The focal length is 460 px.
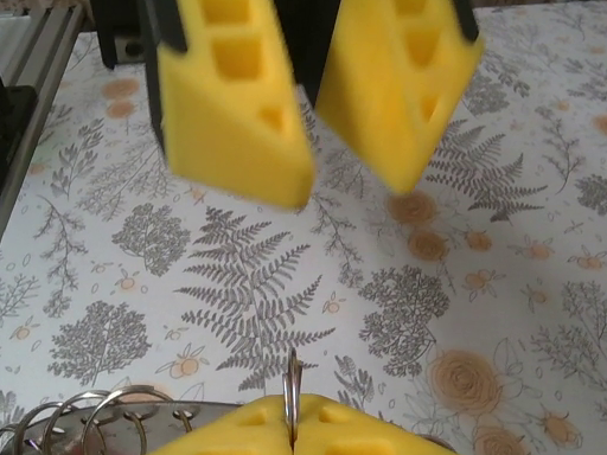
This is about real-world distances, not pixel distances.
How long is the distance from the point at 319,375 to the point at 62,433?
14.6 cm

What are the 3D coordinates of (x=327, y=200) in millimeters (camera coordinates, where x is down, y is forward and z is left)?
(-22, 379, -19)

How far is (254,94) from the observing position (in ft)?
0.30

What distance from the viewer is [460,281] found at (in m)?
0.33

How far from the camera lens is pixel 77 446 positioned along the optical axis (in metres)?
0.24

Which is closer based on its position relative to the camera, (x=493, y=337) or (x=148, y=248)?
(x=493, y=337)

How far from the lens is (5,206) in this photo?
369mm

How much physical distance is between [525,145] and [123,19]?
0.39m

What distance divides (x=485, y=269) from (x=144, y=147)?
30.8 centimetres

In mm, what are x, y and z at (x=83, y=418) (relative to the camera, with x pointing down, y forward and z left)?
(106, 246, 121)

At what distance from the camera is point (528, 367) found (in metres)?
0.28

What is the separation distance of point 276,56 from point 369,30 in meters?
0.03

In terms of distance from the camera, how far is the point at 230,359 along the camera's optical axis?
0.28 metres

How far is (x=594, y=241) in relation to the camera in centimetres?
35.5

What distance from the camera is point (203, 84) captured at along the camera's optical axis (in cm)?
9.0

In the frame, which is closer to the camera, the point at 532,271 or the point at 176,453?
the point at 176,453

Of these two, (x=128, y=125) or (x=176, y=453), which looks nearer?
(x=176, y=453)
